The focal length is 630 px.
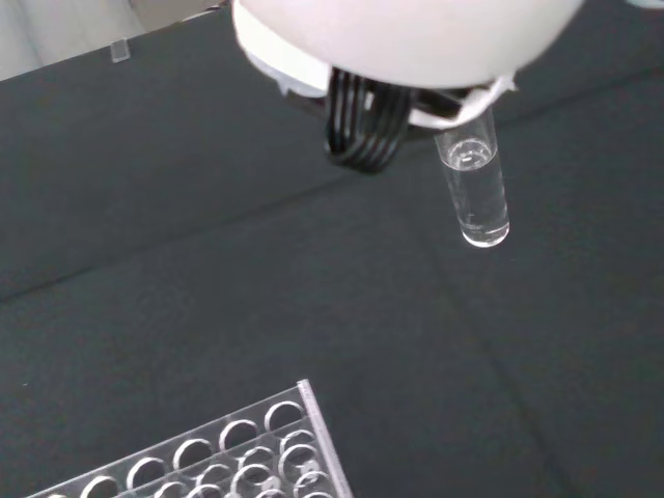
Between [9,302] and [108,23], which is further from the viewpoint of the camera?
[108,23]

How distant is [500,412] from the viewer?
0.38 meters

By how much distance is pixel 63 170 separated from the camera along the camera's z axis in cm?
58.7

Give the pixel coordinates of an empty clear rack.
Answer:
(228,457)

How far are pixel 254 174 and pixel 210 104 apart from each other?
0.12 metres

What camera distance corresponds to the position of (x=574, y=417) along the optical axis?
37.1 cm

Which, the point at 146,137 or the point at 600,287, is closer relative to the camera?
the point at 600,287

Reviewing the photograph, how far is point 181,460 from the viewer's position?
0.37 m

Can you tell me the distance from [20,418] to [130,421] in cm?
7.9

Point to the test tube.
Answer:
(474, 191)

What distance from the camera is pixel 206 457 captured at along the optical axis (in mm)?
377

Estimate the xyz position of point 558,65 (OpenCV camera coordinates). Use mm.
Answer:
(203, -167, 580)

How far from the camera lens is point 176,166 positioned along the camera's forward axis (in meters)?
0.57

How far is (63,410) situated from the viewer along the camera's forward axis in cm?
42.5

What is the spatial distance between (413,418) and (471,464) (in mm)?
42

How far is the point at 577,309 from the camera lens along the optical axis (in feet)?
1.37

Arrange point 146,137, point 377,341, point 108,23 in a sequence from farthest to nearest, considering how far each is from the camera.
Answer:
point 108,23 > point 146,137 > point 377,341

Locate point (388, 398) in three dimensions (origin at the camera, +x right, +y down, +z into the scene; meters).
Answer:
(0.033, 0.093, 0.395)

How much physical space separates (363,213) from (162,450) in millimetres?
228
